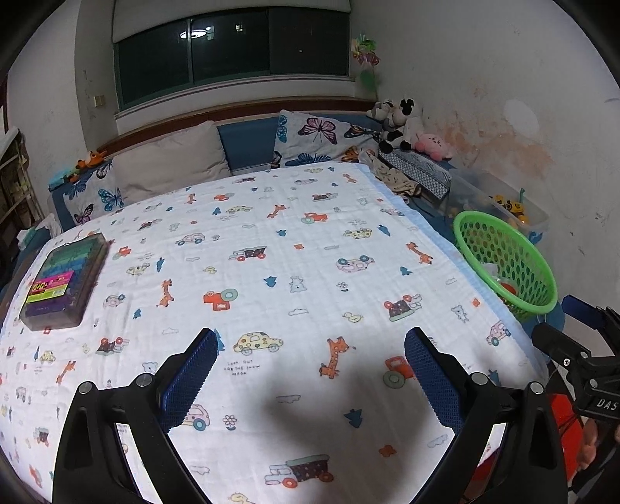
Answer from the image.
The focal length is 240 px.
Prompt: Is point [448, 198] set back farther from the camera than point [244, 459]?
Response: Yes

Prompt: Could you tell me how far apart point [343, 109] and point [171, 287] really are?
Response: 1656 mm

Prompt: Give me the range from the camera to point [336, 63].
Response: 1579 mm

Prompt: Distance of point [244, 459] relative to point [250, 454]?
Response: 8 mm

